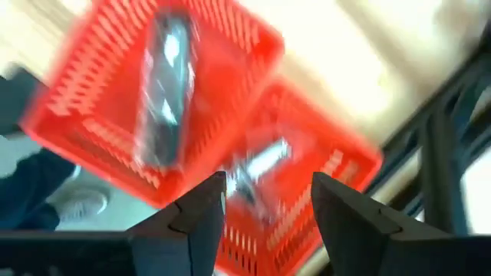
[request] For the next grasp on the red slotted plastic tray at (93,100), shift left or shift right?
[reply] Left, as far as I can tell.
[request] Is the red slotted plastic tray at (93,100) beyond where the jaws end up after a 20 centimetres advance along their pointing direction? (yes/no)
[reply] no
